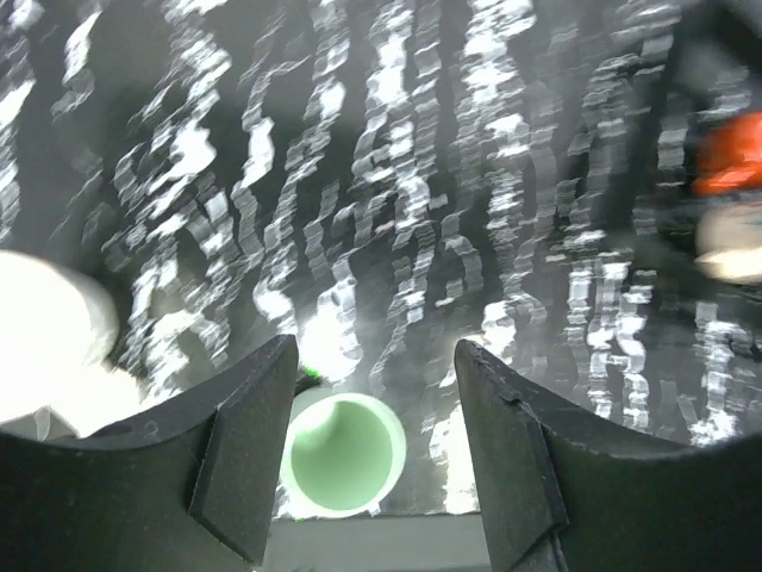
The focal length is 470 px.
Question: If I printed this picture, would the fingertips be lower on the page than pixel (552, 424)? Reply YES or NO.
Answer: NO.

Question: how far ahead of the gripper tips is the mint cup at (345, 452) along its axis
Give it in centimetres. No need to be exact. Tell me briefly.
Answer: I'd say 5 centimeters.

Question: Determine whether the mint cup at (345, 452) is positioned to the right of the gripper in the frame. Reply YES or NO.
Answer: NO.

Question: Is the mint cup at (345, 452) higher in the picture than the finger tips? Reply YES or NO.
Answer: NO.

